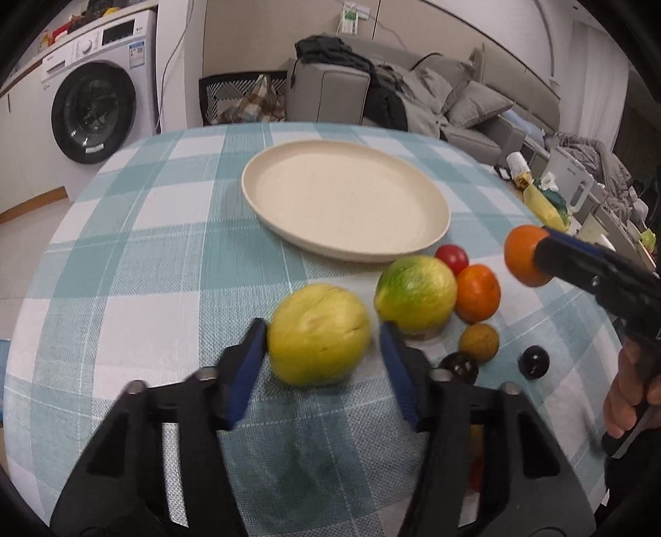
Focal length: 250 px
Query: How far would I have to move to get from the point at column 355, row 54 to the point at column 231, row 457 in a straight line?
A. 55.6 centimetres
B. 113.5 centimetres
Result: B
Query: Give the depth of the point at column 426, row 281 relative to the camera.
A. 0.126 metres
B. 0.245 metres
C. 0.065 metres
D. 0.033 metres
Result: A
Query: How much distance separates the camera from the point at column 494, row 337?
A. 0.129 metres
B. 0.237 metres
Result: A
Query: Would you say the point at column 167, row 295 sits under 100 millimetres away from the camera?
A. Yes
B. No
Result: B
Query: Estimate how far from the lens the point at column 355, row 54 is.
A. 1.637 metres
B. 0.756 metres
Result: B
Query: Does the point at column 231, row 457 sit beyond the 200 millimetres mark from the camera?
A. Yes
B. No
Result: B
